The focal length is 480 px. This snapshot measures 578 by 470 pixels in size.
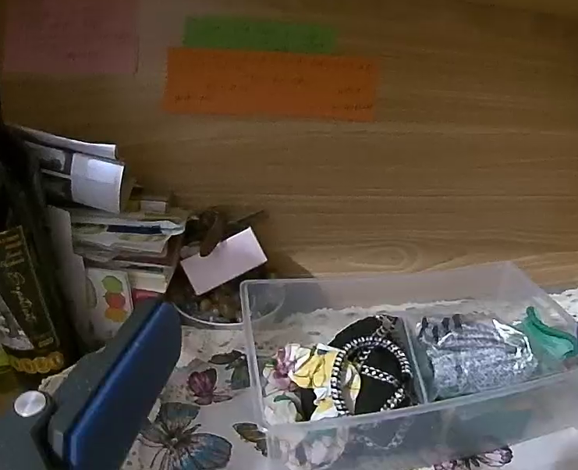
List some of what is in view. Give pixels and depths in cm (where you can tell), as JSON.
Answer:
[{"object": "floral scrunchie", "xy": [313, 376], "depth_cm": 31.2}, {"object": "clear plastic box", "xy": [543, 415]}]

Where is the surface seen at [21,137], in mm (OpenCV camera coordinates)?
(-196, -61, 302)

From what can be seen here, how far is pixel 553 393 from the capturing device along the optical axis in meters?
0.286

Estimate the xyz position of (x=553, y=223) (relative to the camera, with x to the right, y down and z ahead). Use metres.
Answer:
(0.326, -0.007, 0.532)

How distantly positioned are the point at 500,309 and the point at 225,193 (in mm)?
298

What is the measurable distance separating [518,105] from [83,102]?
456 millimetres

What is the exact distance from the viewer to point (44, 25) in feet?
1.271

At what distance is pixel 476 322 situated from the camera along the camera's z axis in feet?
1.036

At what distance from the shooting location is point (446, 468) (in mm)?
301

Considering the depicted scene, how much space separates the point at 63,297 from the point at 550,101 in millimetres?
524

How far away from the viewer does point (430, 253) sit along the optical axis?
0.528 metres

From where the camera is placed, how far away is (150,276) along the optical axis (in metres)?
0.383

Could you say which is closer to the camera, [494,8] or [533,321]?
[533,321]

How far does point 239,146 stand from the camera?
1.501 feet

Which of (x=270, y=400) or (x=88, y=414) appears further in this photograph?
(x=270, y=400)

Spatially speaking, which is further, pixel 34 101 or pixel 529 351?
pixel 34 101

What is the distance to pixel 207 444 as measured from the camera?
32.0 centimetres

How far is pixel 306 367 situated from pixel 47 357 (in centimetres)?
18.8
